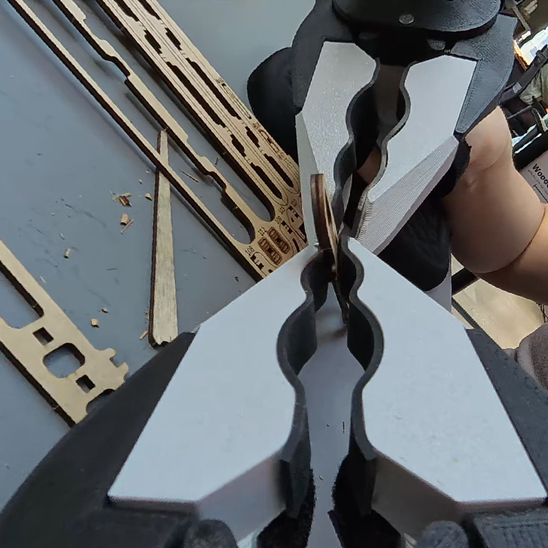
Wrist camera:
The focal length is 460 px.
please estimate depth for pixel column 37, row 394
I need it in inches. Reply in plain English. The camera is 4.9 inches from pixel column 37, row 394.
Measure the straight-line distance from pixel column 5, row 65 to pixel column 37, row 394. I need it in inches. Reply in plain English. 4.4 inches or so.
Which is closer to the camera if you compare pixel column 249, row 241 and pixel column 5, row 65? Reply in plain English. Pixel column 5, row 65 is closer to the camera.
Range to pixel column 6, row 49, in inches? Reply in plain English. That's 6.8 inches.
